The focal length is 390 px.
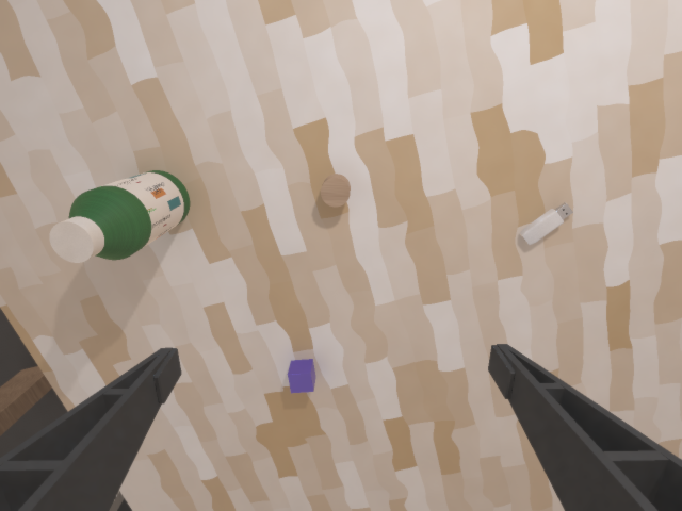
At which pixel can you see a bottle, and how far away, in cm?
(120, 217), 29.1 cm

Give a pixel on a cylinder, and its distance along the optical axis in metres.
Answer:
[336, 190], 0.359 metres

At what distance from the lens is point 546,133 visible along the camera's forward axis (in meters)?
0.36

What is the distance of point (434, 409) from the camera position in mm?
474

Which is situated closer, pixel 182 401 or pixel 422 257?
pixel 422 257

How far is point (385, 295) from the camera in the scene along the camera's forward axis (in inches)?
16.59

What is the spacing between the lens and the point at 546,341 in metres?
0.43

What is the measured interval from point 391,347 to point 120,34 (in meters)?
0.40

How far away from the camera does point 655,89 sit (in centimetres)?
34.0

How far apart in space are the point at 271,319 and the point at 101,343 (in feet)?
0.67

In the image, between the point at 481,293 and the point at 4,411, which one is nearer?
the point at 481,293

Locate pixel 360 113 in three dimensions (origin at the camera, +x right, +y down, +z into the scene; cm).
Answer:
(1.8, -13.0, 35.6)

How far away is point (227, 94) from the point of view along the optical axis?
1.162 feet

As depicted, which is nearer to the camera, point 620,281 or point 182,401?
point 620,281

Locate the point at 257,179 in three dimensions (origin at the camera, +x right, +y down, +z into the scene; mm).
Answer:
(-82, -75, 381)

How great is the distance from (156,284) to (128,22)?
0.822 feet

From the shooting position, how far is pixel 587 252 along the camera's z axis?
39.6cm

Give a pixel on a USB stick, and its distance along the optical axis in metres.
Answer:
[546,224], 0.376 metres

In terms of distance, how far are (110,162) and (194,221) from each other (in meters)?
0.10

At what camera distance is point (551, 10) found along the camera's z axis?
32.2 cm

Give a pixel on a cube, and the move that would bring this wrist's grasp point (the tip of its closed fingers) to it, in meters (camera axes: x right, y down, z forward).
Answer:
(302,376), offset (-0.041, 0.101, 0.306)
